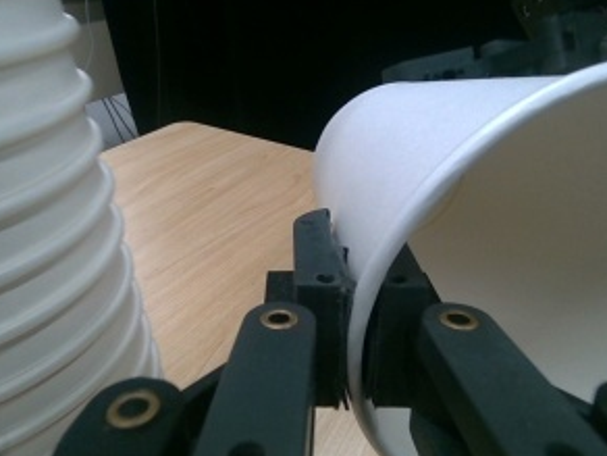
the spot at pixel column 458, row 144 vs the spot at pixel column 21, row 413 nearer camera - the spot at pixel column 458, row 144
the spot at pixel column 408, row 311 depth - 0.080 m
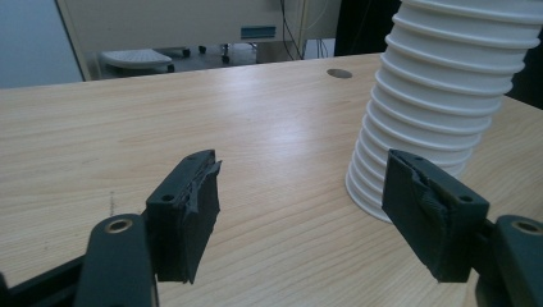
the spot at pixel column 520, row 24 vs the spot at pixel column 179, row 85 nearer camera - the spot at pixel column 520, row 24
the spot at pixel column 168, row 28 depth - 1.391 m
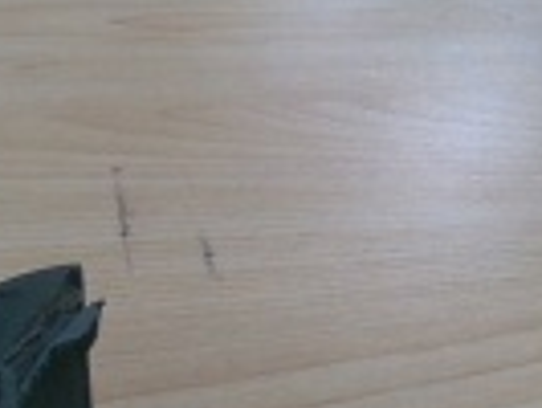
the spot at pixel column 209, row 173 vs the spot at pixel column 279, row 308 nearer camera - the spot at pixel column 279, row 308
the spot at pixel column 425, row 263 depth - 0.244 m
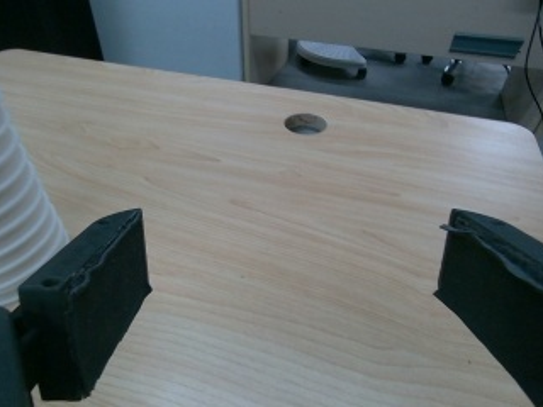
the spot at pixel column 384, row 87 vs the spot at pixel column 50, row 363 nearer camera - the spot at pixel column 50, row 363
the spot at pixel column 537, row 294 depth - 0.066 m
